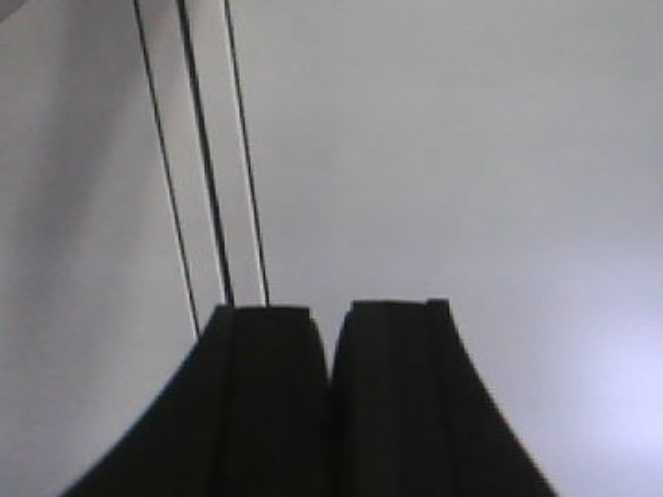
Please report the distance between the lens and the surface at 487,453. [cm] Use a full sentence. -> From the lens, the surface at 487,453 is about 8.7 cm away.
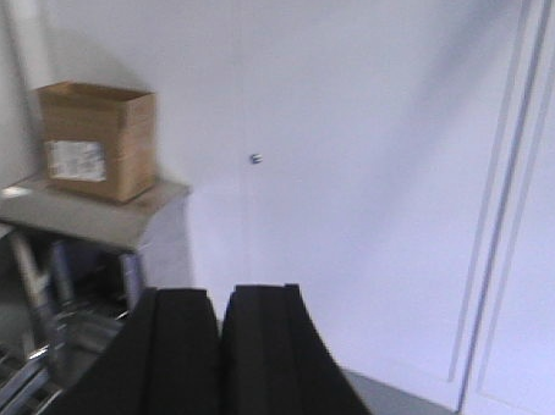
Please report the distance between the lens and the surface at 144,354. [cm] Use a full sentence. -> From the lens, the surface at 144,354 is about 9.2 cm away.
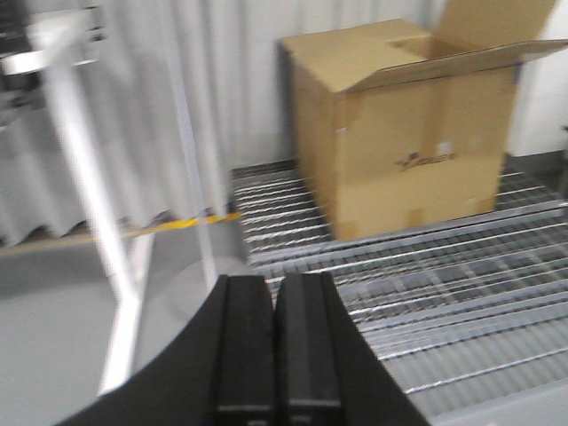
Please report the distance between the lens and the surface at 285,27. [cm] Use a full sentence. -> From the lens, the surface at 285,27 is about 156.4 cm away.
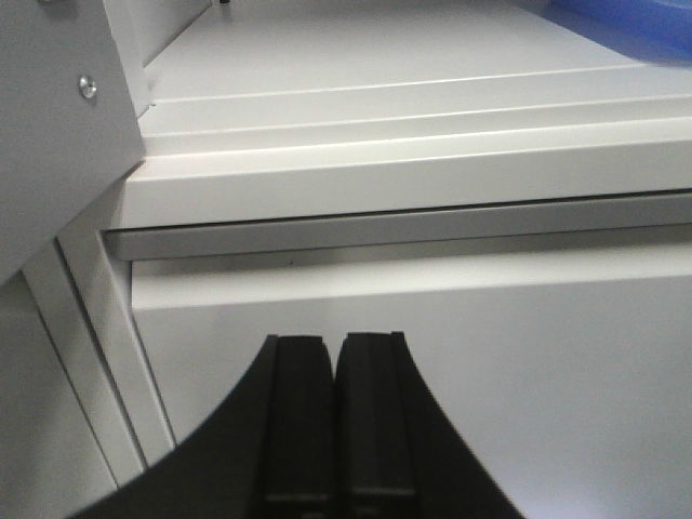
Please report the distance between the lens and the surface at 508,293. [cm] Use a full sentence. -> From the lens, the surface at 508,293 is about 25.3 cm away.
